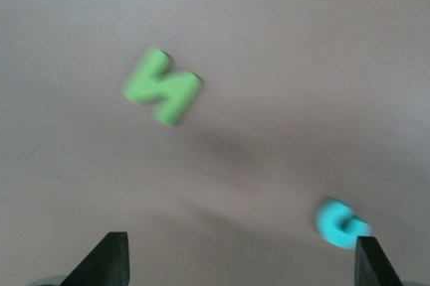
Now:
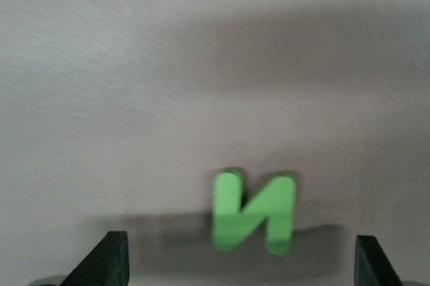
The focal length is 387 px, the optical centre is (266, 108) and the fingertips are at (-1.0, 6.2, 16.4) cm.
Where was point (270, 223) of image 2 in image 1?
[169, 102]
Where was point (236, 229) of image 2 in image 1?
[142, 89]
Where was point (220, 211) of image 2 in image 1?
[139, 70]
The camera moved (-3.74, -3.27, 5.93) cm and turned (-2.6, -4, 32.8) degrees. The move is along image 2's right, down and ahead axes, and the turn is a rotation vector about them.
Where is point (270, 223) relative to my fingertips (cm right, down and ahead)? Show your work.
In image 1: (169, 102)
Lens distortion: small
Corrected for the turn = (169, 102) rotated by (2.6, 4, -32.8) degrees = (203, 131)
Shift in y = 131 - 223 = -92 px
Pixels from centre = 131 - 108 = 23 px
Depth = (focal length * move down - pixels from centre * move ahead) / shift = (387 * (-3.27) - 23 * 5.93) / (-92) = (-1265.49 - 136.39) / (-92) = -1401.88 / (-92) = 15.2 cm
Right of the camera = (x - centre x) * depth / focal length = (270 - 266) * 15.2 / 387 = 0.2 cm
Down from the camera = (y - centre y) * depth / focal length = (223 - 108) * 15.2 / 387 = 4.5 cm
Offset = (right, down, depth) - fingertips = (0.2, 4.5, 15.2) - (-1.0, 6.2, 16.4) = (1.2, -1.7, -1.2) cm
If I closed now, would that point be between the fingertips? maybe
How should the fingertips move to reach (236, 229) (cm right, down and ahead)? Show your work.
In image 1: (142, 89)
Lens distortion: small
Corrected for the turn = (142, 89) rotated by (2.6, 4, -32.8) degrees = (174, 134)
Shift in y = 134 - 229 = -95 px
Pixels from centre = 134 - 108 = 26 px
Depth = (focal length * move down - pixels from centre * move ahead) / shift = (387 * (-3.27) - 26 * 5.93) / (-95) = (-1265.49 - 154.18) / (-95) = -1419.67 / (-95) = 14.9 cm
Right of the camera = (x - centre x) * depth / focal length = (236 - 266) * 14.9 / 387 = -1.2 cm
Down from the camera = (y - centre y) * depth / focal length = (229 - 108) * 14.9 / 387 = 4.7 cm
Offset = (right, down, depth) - fingertips = (-1.2, 4.7, 14.9) - (-1.0, 6.2, 16.4) = (-0.2, -1.5, -1.5) cm
If I closed now, would that point be between the fingertips? maybe
